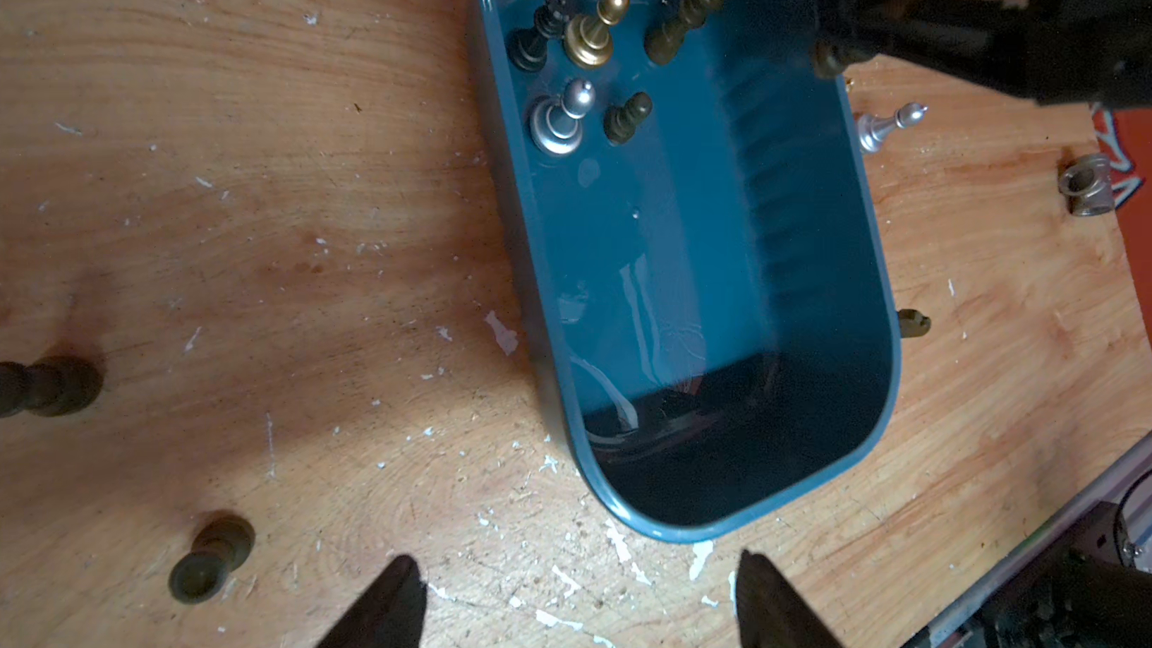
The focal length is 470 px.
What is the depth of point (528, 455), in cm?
20.8
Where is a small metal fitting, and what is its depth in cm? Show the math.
Location: (1084, 184)
Edge pixels: (1082, 156), (1090, 216)
Apparent size = √((1090 − 1082)² + (216 − 156)²) = 61 px
Physical size ≈ 5.1 cm
Distance from the camera = focal length × physical size ÷ apparent size = 470 × 5.1 ÷ 61 = 39.3 cm
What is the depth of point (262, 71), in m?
0.18
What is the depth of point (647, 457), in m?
0.22
